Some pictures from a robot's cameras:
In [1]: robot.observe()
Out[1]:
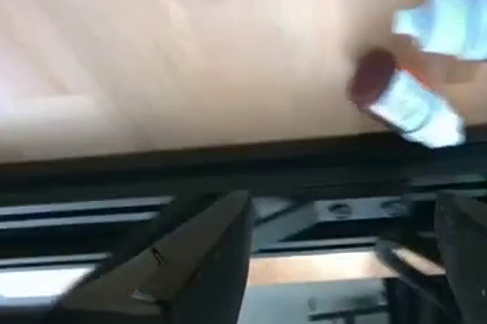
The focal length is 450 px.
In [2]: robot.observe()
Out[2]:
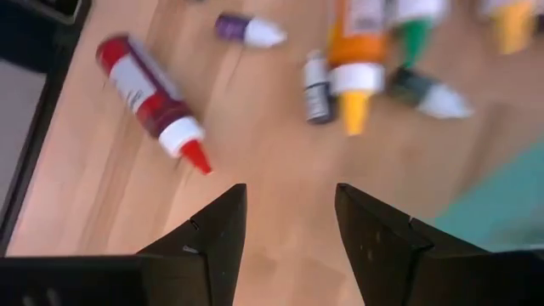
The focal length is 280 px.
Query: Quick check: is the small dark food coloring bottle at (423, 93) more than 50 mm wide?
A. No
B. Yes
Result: A
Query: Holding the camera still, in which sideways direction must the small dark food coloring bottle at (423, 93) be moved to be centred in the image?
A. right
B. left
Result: B
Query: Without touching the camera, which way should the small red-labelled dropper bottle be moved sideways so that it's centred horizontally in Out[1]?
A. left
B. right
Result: A
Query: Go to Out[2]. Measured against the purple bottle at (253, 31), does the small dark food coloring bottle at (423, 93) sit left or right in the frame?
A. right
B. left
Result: A
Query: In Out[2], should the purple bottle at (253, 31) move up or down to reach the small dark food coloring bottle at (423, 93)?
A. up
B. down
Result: B
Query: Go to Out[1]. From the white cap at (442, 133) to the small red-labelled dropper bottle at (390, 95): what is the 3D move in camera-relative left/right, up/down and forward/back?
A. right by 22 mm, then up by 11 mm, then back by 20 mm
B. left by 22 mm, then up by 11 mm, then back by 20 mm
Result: B
